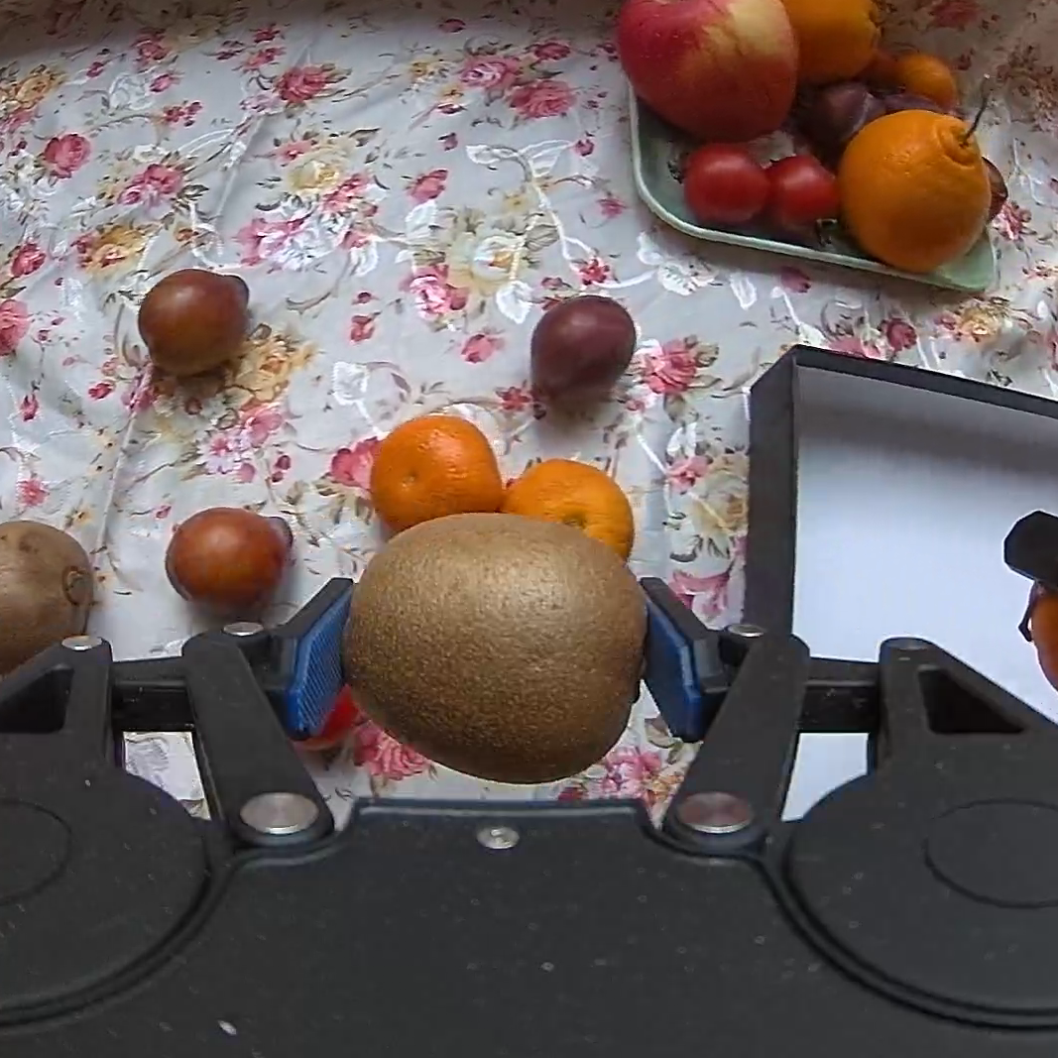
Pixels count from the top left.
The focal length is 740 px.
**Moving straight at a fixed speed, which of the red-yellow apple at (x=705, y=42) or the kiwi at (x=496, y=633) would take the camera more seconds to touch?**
the red-yellow apple

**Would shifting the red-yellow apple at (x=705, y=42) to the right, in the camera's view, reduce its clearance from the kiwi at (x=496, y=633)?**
no

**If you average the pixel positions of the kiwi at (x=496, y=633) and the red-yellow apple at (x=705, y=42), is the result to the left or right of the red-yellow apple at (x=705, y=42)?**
left

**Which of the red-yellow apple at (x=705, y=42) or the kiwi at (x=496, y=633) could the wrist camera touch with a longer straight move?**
the red-yellow apple

